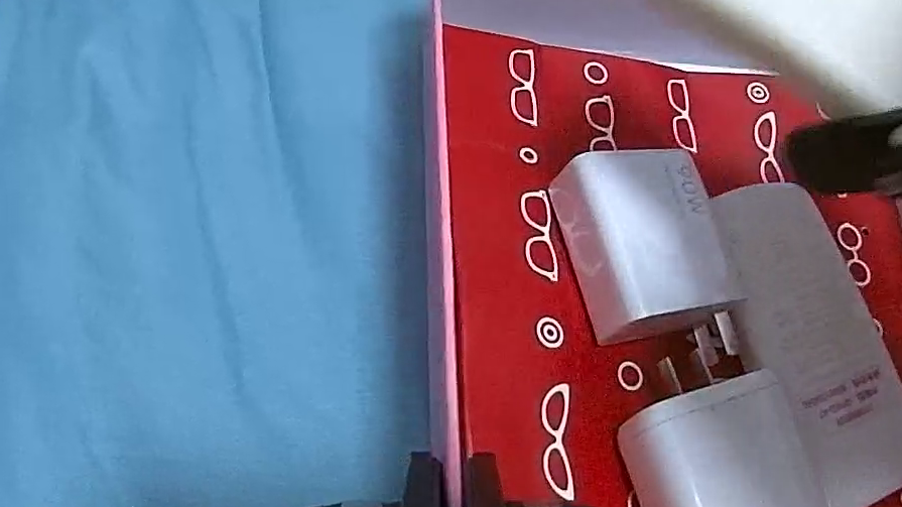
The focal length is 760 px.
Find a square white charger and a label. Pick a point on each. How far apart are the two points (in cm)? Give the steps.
Square white charger: pixel (636, 248), depth ≈ 22.3 cm
Label: pixel (817, 339), depth ≈ 23.3 cm
Gap across the image ≈ 7.4 cm
Depth gap = 23.3 - 22.3 = 1.0 cm
Distance = √(gap across the image² + depth gap²) = √(7.4² + 1.0²) = 7.5 cm
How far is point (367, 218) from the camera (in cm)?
27.4
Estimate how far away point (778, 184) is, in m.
0.258
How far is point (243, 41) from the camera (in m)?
0.311
